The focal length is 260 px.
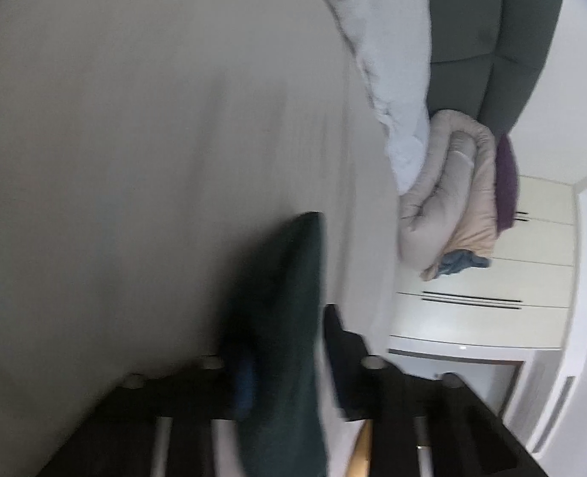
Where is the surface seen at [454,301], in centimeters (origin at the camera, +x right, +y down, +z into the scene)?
(134.3, 51.7, 183.2)

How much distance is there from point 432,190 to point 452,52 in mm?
527

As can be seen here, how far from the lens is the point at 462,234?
2.719 ft

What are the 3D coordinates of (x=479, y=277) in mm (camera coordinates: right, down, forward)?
(1500, 300, 1704)

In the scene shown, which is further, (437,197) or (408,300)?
(408,300)

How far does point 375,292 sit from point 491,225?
64.0 centimetres

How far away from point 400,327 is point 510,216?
1.595m

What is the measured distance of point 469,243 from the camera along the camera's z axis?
0.818 m

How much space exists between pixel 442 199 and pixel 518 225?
55.58 inches

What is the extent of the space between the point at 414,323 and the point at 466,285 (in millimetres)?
562

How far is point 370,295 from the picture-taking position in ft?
1.751

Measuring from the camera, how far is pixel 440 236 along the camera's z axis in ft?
2.772

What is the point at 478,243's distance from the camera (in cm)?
80.8

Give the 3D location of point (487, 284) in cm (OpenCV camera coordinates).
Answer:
(157.9, 36.4, 167.9)

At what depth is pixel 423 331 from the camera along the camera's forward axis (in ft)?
6.603

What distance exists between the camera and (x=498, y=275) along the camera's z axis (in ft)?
5.319

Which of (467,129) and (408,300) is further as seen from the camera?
(408,300)

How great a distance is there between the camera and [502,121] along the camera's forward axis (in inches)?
30.75

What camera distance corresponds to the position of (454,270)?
0.899m

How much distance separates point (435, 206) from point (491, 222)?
26.2cm

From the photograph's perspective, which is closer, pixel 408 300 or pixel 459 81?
pixel 459 81
